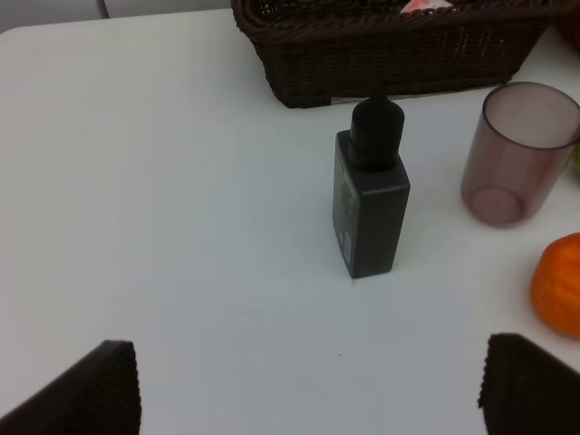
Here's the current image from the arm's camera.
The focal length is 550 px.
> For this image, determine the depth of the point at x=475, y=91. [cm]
56.6
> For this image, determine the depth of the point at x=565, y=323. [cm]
36.9
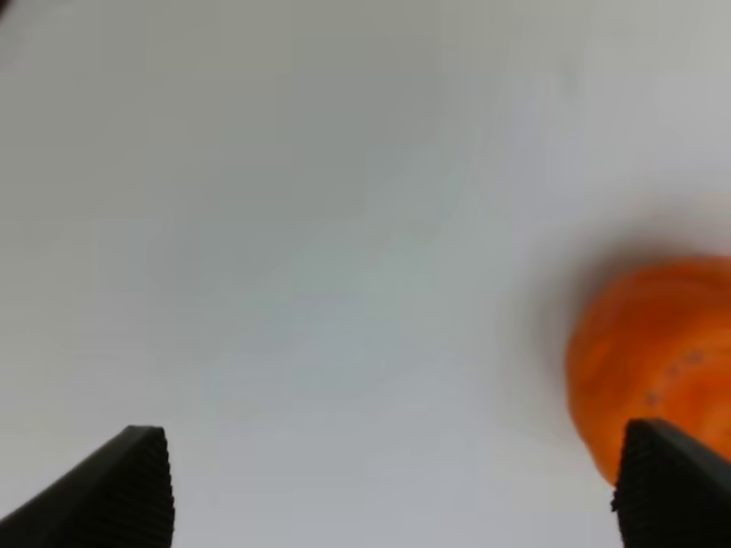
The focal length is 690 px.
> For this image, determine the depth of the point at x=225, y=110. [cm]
22.0
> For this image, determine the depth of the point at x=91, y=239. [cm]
23.7
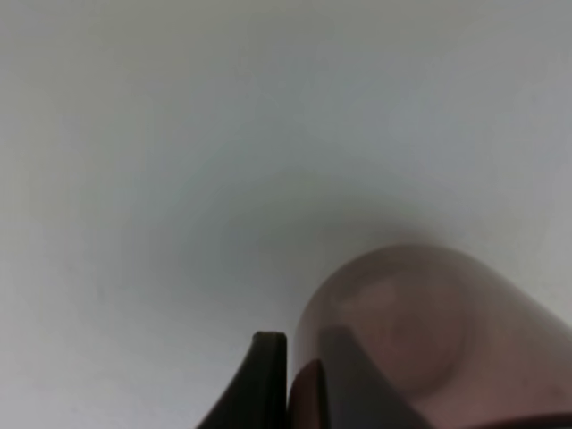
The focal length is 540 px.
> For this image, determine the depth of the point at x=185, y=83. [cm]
14.1
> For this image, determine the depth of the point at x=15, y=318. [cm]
14.4
